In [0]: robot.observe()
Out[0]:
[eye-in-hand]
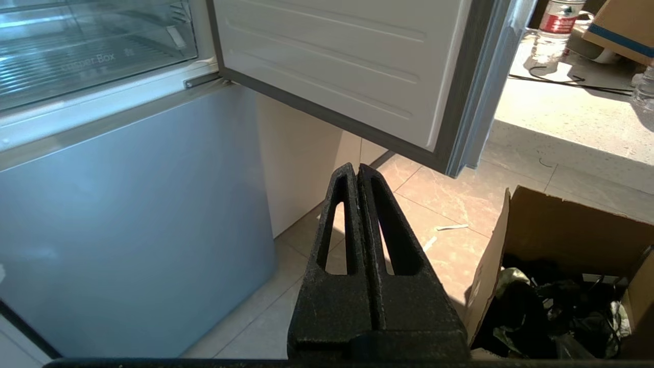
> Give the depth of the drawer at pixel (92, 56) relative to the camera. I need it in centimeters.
I'd estimate 59.9 cm.
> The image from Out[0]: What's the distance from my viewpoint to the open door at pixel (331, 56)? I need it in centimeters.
That's 51.1 cm.
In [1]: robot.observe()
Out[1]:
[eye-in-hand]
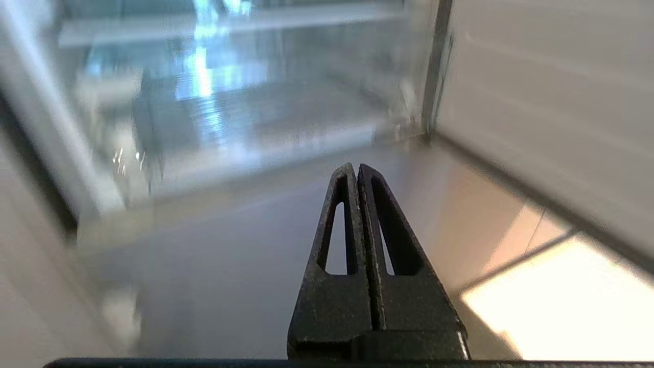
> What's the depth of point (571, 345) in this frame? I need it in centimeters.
It's about 102.5 cm away.
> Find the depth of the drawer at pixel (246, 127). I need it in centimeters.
Roughly 47.2 cm.
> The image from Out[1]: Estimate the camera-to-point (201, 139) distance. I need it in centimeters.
Estimated at 45.4 cm.
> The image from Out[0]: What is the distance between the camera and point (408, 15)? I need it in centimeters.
That's 40.1 cm.
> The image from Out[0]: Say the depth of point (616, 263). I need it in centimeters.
The depth is 103.6 cm.
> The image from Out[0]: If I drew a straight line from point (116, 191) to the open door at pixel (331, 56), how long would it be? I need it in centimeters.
Roughly 49.0 cm in a straight line.
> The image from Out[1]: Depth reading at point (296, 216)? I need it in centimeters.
That's 50.3 cm.
